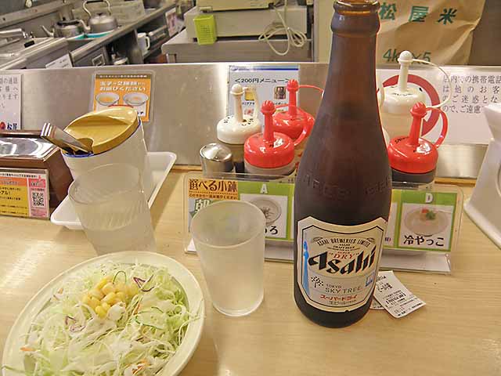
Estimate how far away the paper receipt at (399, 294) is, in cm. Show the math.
Edges: (378, 271), (417, 309)
Actual size: about 5.1 cm
Apparent size = sqrt((417 - 378)^2 + (309 - 271)^2) = 54 px
Focal length: about 380 px
Distance from the camera = focal length * actual size / apparent size = 380 * 5.1 / 54 = 35.9 cm
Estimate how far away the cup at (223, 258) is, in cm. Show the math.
Edges: (228, 200), (228, 316)
Actual size: about 10.5 cm
Apparent size = 316 - 200 = 116 px
Distance from the camera = focal length * actual size / apparent size = 380 * 10.5 / 116 = 34.4 cm
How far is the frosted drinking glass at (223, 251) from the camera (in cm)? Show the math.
Edges: (229, 200), (229, 316)
Actual size: about 10.5 cm
Apparent size = 316 - 200 = 116 px
Distance from the camera = focal length * actual size / apparent size = 380 * 10.5 / 116 = 34.4 cm
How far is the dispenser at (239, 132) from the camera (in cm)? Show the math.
Edges: (235, 83), (241, 172)
Actual size: about 11.0 cm
Apparent size = sqrt((241 - 235)^2 + (172 - 83)^2) = 89 px
Distance from the camera = focal length * actual size / apparent size = 380 * 11.0 / 89 = 47.0 cm
